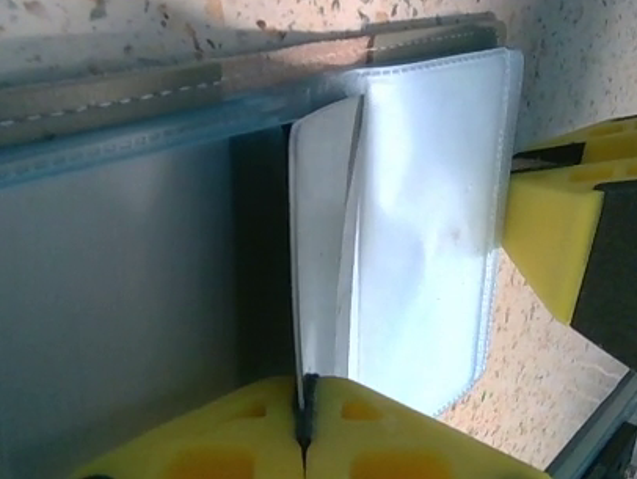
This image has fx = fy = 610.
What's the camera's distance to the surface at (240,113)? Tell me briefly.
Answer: Roughly 98 millimetres.
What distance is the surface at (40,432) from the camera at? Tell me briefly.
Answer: Depth: 86 millimetres.
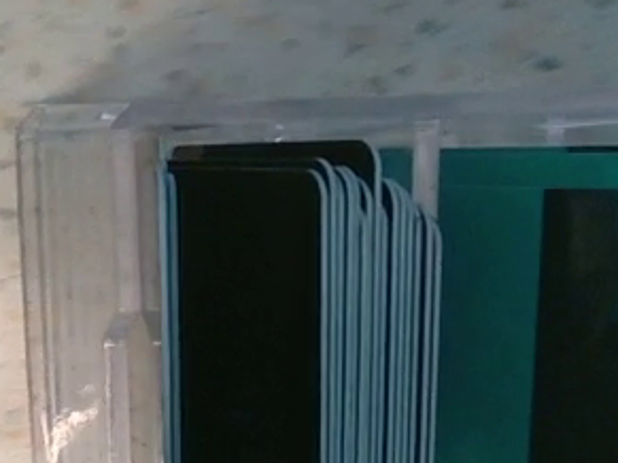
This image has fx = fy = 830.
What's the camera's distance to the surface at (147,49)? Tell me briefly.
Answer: Roughly 136 millimetres.
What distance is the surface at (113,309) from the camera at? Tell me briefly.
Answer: Depth: 138 millimetres.
